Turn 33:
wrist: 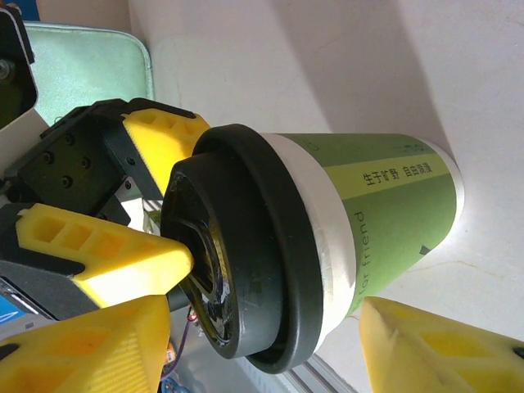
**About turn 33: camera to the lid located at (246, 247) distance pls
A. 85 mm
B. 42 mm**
A

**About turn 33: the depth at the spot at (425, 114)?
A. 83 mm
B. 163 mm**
B

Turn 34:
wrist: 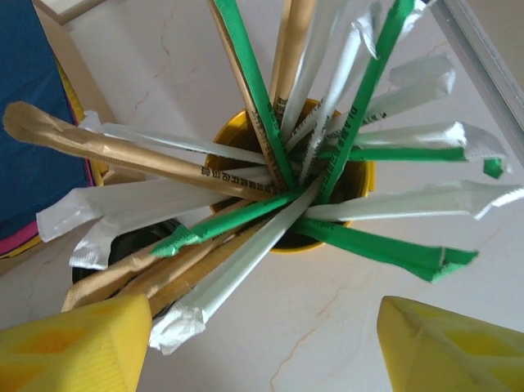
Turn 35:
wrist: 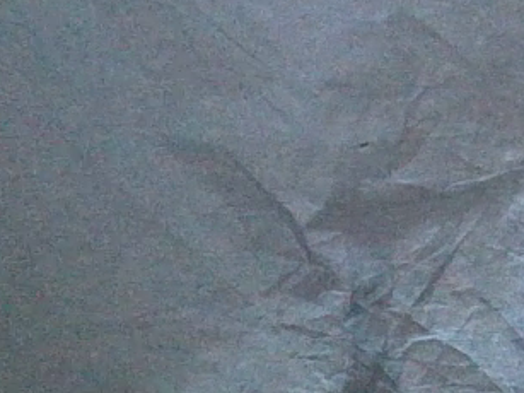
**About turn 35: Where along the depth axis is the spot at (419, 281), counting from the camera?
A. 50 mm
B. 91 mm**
B

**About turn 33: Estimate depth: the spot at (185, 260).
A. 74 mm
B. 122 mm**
B

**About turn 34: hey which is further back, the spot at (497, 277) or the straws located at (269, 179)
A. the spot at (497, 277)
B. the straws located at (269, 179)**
A

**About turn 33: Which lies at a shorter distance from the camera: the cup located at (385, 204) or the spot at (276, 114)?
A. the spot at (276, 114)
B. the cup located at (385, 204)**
B

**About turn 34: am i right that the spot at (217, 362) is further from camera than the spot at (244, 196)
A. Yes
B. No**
A

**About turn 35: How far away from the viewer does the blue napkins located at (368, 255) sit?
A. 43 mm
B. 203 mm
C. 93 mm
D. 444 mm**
C

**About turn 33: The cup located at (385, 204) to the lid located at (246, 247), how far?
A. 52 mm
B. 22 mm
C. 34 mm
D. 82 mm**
A

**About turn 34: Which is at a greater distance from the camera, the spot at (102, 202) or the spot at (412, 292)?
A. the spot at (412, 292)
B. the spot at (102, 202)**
A

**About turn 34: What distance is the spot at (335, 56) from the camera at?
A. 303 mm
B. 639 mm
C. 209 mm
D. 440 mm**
A

